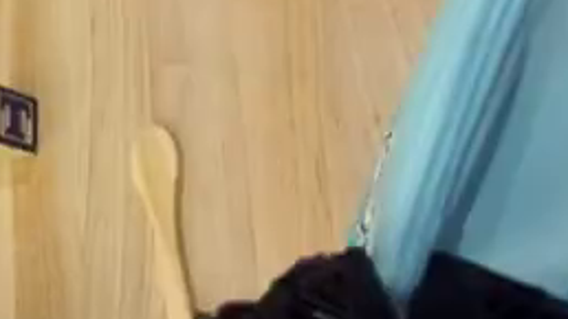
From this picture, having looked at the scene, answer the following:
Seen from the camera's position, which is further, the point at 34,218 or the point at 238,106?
the point at 34,218

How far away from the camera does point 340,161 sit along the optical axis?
309 millimetres

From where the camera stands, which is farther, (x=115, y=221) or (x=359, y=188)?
(x=115, y=221)

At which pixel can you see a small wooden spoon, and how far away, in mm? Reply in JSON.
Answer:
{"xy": [164, 247], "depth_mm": 336}

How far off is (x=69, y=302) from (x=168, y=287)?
0.195 ft

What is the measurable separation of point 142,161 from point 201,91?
4.1 centimetres

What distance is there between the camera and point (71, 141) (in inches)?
14.94

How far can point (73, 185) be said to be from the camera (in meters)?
0.374

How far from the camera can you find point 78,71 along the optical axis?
38.7cm

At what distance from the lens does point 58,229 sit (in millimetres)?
373

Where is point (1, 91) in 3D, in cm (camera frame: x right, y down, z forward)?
(-13.6, -3.3, 37.6)

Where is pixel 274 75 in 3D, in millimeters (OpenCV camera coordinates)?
(-5, -34, 333)

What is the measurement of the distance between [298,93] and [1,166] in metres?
0.171

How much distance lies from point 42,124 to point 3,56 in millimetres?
53

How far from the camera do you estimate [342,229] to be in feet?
0.996

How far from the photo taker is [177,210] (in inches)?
13.36

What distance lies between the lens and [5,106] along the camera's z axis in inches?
14.82

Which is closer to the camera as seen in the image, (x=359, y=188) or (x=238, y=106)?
(x=359, y=188)
